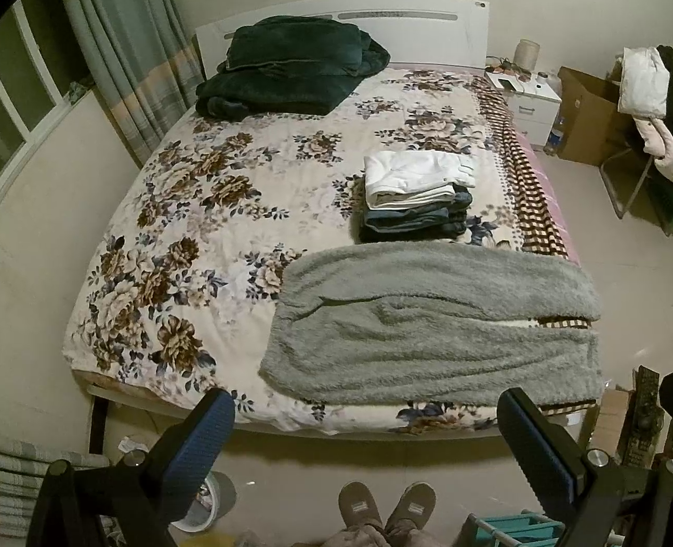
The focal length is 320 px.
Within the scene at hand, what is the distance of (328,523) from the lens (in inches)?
33.34

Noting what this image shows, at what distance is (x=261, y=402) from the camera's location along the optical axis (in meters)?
0.703

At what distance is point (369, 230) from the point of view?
860mm

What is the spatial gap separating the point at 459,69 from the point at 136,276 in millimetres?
1886

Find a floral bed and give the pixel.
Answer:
(197, 235)

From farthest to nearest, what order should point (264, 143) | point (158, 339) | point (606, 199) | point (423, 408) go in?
point (606, 199), point (264, 143), point (158, 339), point (423, 408)

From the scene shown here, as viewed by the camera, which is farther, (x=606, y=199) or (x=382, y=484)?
(x=606, y=199)

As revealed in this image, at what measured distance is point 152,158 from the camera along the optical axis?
1273mm

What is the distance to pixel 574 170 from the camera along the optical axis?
1.603m

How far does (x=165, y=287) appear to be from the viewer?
87.2 cm

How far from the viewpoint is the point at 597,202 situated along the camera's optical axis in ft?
4.769

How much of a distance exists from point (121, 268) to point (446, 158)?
3.613 ft

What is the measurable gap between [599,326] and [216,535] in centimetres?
184.3

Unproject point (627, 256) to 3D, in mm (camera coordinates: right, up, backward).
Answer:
(1619, 132, -1243)

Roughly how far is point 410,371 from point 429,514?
1.991 feet

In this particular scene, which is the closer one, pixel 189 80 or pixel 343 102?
pixel 343 102

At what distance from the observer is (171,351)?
78.2 cm

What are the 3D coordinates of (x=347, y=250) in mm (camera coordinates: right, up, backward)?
(28, 59, -830)
